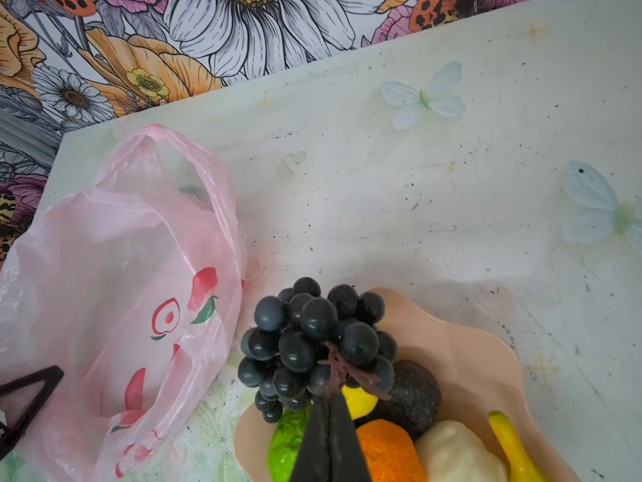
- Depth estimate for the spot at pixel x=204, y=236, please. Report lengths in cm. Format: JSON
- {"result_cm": 27.6}
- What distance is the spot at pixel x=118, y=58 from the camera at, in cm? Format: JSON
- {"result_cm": 46.7}
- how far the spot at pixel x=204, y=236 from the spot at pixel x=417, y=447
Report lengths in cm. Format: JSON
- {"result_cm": 25.6}
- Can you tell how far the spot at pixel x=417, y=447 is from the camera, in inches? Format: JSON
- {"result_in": 7.8}
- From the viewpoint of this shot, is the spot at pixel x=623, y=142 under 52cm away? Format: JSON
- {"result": true}
